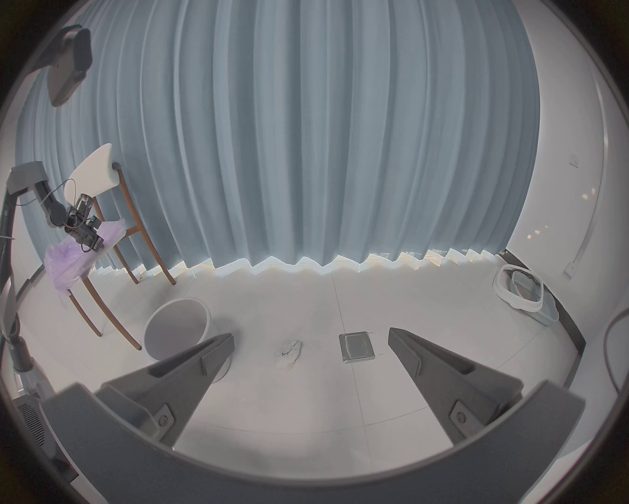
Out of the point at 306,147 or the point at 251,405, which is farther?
the point at 306,147

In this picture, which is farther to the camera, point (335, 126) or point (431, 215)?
point (431, 215)

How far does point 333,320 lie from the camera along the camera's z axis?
0.673 m

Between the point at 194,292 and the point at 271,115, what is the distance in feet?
2.926

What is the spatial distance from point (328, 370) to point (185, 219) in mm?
943

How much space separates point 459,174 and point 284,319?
3.372 feet

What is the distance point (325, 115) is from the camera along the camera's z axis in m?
0.522

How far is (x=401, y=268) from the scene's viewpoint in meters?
0.941

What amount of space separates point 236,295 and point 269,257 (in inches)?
12.29

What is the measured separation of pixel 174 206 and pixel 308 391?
0.967m

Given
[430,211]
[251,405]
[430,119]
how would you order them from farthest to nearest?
[430,211], [430,119], [251,405]

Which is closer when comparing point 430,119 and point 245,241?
point 430,119

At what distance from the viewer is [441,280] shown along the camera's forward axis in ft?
2.748

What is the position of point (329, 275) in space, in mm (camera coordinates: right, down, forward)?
(81, 121, 899)

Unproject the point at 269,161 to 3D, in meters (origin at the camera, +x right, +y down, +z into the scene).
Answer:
(-0.185, -0.377, 0.638)

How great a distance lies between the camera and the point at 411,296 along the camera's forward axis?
75.9 centimetres

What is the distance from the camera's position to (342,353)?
0.555 m

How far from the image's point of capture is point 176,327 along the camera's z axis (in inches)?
17.52

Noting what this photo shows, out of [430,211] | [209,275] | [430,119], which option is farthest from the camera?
[209,275]

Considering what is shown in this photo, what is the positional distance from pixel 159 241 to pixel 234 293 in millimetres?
567

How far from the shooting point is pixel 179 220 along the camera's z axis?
28.19 inches

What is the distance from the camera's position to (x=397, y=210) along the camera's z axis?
0.739 m

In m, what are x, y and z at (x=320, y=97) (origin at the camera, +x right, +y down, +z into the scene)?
(0.026, -0.565, 0.484)
